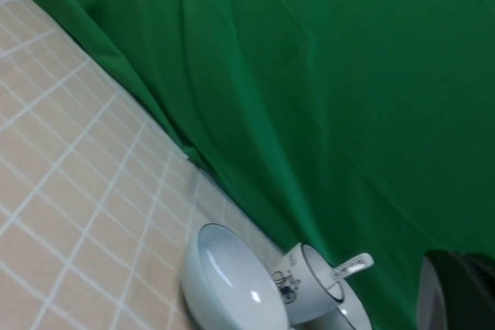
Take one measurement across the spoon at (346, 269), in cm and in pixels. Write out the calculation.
Actual size: about 5.2 cm
Opposite edges: (331, 278), (371, 256)
Size in the image = sqrt((371 - 331)^2 + (278 - 256)^2) = 46 px
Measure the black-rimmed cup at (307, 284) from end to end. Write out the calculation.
Actual size: about 7.4 cm
Opposite edges: (293, 247), (320, 316)
Size in the image = sqrt((320 - 293)^2 + (316 - 247)^2) = 74 px
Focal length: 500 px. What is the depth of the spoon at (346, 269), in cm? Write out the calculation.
Distance from the camera = focal length * actual size / size in the image = 500 * 5.2 / 46 = 56.5 cm
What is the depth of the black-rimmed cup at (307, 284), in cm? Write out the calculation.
Distance from the camera = focal length * actual size / size in the image = 500 * 7.4 / 74 = 50.0 cm
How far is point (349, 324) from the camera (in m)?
0.56
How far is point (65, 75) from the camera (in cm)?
49.8
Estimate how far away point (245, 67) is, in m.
0.63
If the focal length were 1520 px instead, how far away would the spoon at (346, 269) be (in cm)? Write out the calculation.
Distance from the camera = focal length * actual size / size in the image = 1520 * 5.2 / 46 = 171.8 cm
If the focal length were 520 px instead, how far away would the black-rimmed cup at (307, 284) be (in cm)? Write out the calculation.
Distance from the camera = focal length * actual size / size in the image = 520 * 7.4 / 74 = 52.0 cm
